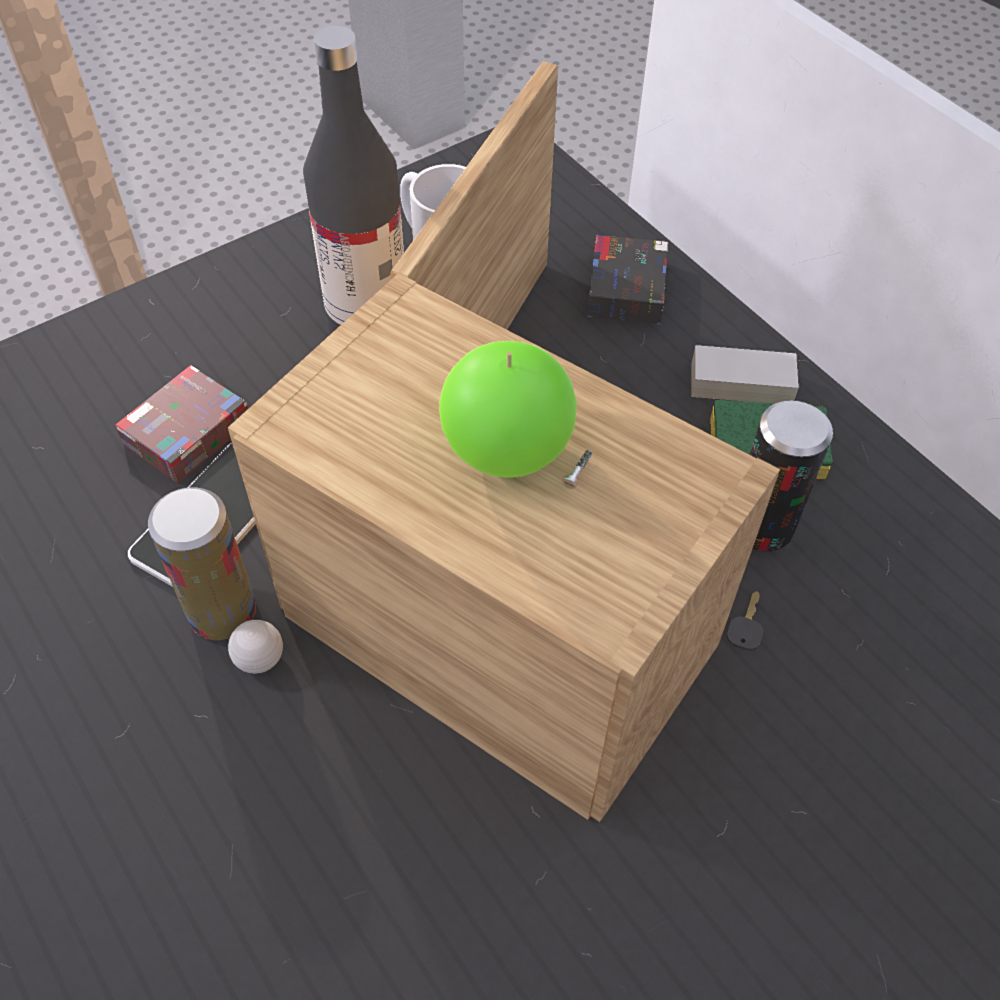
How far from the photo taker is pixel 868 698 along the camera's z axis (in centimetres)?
84.1

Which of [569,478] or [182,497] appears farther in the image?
[182,497]

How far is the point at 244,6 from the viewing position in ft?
9.923

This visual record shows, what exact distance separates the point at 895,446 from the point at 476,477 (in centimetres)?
47.3

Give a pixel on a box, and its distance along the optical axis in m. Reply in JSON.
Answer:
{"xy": [628, 279], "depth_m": 1.062}

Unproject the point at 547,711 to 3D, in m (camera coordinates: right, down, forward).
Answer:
(0.030, 0.131, 0.696)

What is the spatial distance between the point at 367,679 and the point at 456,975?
0.731ft

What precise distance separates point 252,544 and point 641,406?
1.208ft

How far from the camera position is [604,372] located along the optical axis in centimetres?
103.1

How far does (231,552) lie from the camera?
795mm

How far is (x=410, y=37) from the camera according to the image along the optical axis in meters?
2.439

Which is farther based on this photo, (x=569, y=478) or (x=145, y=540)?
(x=145, y=540)

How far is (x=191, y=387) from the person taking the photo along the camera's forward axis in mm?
977

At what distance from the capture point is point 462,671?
2.410ft

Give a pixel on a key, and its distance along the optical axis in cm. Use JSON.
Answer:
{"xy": [746, 628], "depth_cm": 87.1}

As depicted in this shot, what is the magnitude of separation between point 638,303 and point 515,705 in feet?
1.546

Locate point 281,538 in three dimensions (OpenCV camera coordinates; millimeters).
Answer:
(-149, 26, 766)

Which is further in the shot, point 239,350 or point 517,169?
point 239,350

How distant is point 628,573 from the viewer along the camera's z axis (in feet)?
2.103
